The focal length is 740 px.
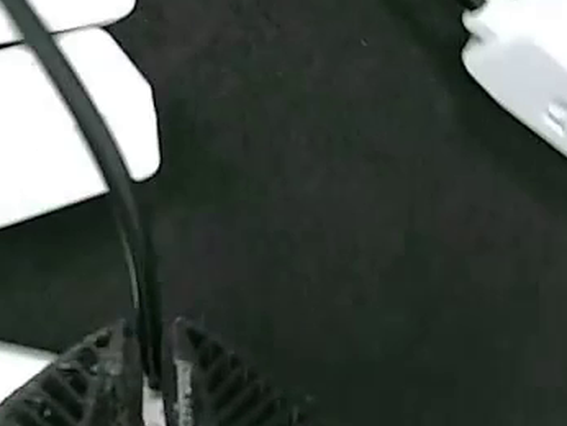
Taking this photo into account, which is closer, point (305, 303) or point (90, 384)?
point (90, 384)

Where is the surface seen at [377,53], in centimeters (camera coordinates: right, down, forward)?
(2.3, -3.9, 18.6)

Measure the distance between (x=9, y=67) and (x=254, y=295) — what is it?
76 mm

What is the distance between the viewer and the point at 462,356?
197 millimetres

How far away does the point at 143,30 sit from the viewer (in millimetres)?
164

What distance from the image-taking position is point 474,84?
0.197 meters

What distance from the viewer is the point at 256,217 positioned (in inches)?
6.89

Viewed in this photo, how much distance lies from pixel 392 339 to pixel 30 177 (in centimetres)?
10.0

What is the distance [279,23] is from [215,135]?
0.099ft

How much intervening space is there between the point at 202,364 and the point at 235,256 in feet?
0.181

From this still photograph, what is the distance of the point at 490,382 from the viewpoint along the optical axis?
20.1 cm

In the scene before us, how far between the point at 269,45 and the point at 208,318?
0.065 meters

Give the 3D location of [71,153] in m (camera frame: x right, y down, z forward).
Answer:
(-0.039, -0.011, 0.135)

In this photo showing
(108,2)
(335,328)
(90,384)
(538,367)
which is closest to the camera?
(90,384)

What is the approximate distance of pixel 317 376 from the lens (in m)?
0.182

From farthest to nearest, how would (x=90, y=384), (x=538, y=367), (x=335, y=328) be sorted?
(x=538, y=367) > (x=335, y=328) > (x=90, y=384)

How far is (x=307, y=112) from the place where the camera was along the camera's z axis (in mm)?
179

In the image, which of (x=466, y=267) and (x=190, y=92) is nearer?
(x=190, y=92)

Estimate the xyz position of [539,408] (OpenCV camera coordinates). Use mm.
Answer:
(69, 53, 207)

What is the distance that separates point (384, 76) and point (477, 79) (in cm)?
2.4

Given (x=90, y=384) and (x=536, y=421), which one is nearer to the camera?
(x=90, y=384)

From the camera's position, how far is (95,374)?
4.40 inches

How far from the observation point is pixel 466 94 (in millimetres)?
196
